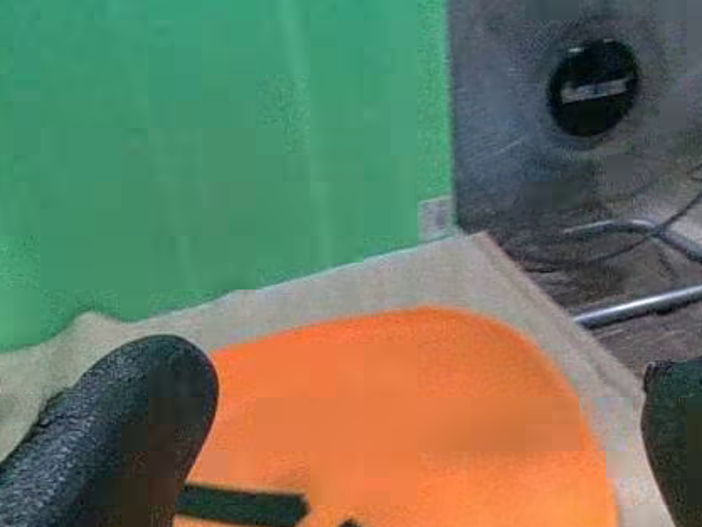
How far does the surface at (x=633, y=164) lie from the point of view of this shot?
[A] 165 mm [B] 355 mm [C] 76 mm [D] 765 mm
[D]
From where the camera stands, is the surface at (x=223, y=487) or the surface at (x=172, y=255) closer?
[A] the surface at (x=223, y=487) [B] the surface at (x=172, y=255)
[A]
Camera distance of the surface at (x=593, y=462)?
[A] 879 mm [B] 239 mm [C] 125 mm [D] 458 mm
[B]
How much distance separates the camera from the surface at (x=356, y=502)?
[A] 251 mm [B] 169 mm [C] 554 mm [D] 373 mm
[A]
I need to know if the surface at (x=659, y=229) is closer than 700 mm to the camera.
[A] Yes [B] No
[B]
the depth at the surface at (x=106, y=359)?
[A] 84 mm [B] 48 mm [C] 262 mm [D] 149 mm
[A]
Find the real distance, not the image one, between the surface at (x=593, y=462) and the surface at (x=659, y=229).
[A] 715 mm [B] 350 mm
[A]
What distance is there between the surface at (x=356, y=502) and the surface at (x=223, y=487)?
[A] 53 mm [B] 87 mm [C] 143 mm
[A]
